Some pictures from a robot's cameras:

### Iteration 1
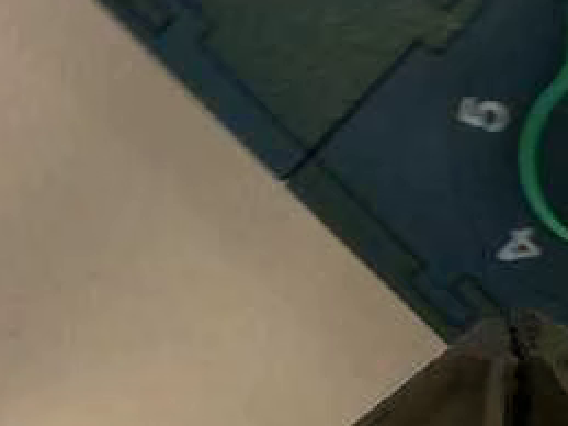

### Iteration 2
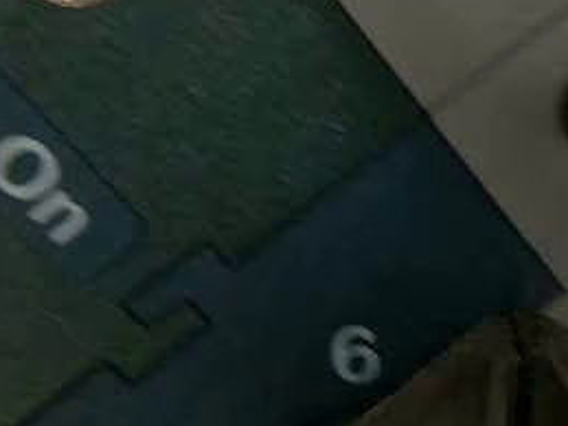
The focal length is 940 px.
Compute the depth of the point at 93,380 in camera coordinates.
Approximately 0.154 meters
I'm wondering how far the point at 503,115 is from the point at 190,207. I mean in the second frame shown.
Approximately 0.048 meters
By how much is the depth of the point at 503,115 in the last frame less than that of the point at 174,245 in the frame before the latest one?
0.194 meters
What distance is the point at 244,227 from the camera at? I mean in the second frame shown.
Approximately 0.144 meters
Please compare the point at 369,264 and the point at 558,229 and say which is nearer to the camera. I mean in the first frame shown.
The point at 558,229
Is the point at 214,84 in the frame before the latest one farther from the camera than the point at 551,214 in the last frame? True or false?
True
